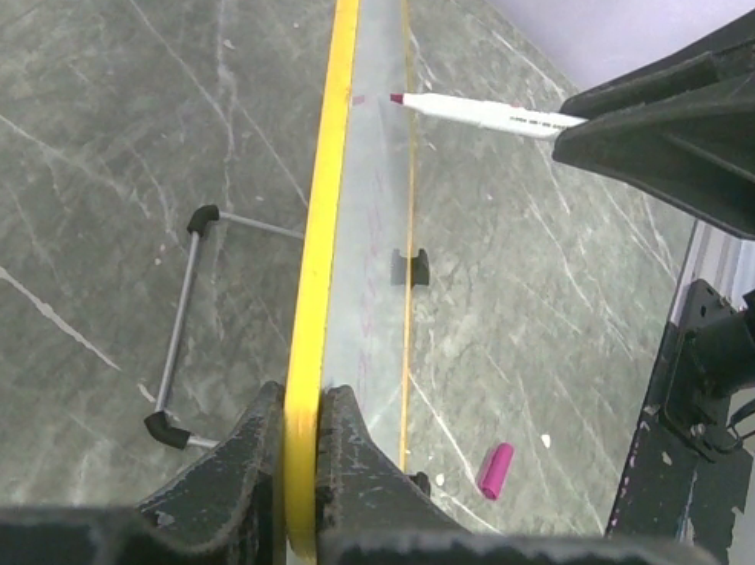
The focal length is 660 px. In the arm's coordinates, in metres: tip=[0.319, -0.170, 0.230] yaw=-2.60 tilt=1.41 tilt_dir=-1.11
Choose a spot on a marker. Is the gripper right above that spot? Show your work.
Marker: at (495, 117)
Where the gripper would land: (311, 398)
Error right in the image ≈ 0.070 m
Error up in the image ≈ 0.125 m
Image right, in the arm's axes = (cos(yaw), sin(yaw)) = (cos(-2.60), sin(-2.60)) = (-0.857, -0.516)
Image up, in the arm's axes = (-sin(yaw), cos(yaw)) = (0.516, -0.857)
Move = error right × image right + error up × image up = 0.070 × (-0.857, -0.516) + 0.125 × (0.516, -0.857) = (0.005, -0.143) m
Target = tip + move = (0.319, -0.170) + (0.005, -0.143) = (0.324, -0.313) m
Distance to move = √(0.005² + (-0.143)²) = 0.143 m
Lined up (within 0.02 m)? 0.143 ≥ 0.02, so no
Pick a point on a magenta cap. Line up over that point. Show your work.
Magenta cap: at (500, 461)
Where the gripper would land: (311, 398)
Error right in the image ≈ 0.240 m
Error up in the image ≈ 0.079 m (measured parallel to the ground, though from here the point appears below the landing spot)
Image right, in the arm's axes = (cos(yaw), sin(yaw)) = (cos(-2.60), sin(-2.60)) = (-0.857, -0.516)
Image up, in the arm's axes = (-sin(yaw), cos(yaw)) = (0.516, -0.857)
Move = error right × image right + error up × image up = 0.240 × (-0.857, -0.516) + 0.079 × (0.516, -0.857) = (-0.165, -0.192) m
Target = tip + move = (0.319, -0.170) + (-0.165, -0.192) = (0.154, -0.362) m
Distance to move = √((-0.165)² + (-0.192)²) = 0.253 m
Lined up before the move (within 0.02 m)? 0.253 ≥ 0.02, so no
